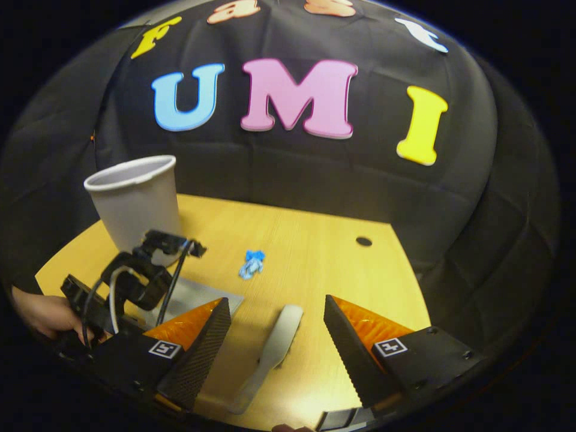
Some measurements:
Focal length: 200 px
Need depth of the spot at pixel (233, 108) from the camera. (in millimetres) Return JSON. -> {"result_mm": 524}
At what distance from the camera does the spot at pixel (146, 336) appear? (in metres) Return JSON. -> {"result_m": 0.062}
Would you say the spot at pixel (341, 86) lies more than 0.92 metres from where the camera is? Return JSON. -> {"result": false}
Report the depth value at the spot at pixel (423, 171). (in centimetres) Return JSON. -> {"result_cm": 52.0}
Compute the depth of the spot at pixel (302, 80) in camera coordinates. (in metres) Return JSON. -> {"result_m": 0.437}
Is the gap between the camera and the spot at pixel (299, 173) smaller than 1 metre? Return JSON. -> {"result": true}
